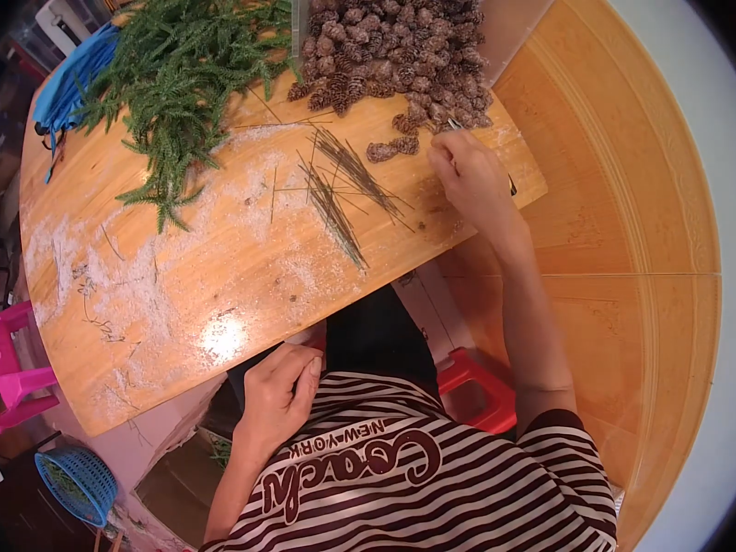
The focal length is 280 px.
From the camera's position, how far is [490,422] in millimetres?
625

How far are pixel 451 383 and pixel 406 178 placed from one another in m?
0.801

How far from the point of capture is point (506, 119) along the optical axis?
0.364 metres

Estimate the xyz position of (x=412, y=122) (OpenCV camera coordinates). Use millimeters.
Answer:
(57, -191, 313)

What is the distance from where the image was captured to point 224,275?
11.26 inches

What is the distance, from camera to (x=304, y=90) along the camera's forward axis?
0.290 m

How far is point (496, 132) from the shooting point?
14.13 inches

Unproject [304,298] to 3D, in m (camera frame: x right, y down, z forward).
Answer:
(-0.069, 0.025, 0.304)

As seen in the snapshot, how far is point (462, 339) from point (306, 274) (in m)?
0.990

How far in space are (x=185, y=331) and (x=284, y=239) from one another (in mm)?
163

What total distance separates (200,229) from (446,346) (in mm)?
1033

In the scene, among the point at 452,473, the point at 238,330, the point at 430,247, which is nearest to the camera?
the point at 452,473

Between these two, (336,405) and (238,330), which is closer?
(238,330)

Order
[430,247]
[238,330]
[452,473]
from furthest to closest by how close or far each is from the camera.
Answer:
[430,247] → [238,330] → [452,473]

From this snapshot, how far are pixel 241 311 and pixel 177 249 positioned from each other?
0.360 ft

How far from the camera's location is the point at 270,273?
297 millimetres

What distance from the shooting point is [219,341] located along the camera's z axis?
0.286m

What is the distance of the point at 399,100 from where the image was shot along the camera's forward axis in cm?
33.1

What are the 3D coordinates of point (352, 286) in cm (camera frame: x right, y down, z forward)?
(-1.7, 1.2, 31.5)

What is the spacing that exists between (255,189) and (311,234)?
8.5 cm

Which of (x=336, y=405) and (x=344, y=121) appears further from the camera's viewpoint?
(x=336, y=405)

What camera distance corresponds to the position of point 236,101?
0.287 m
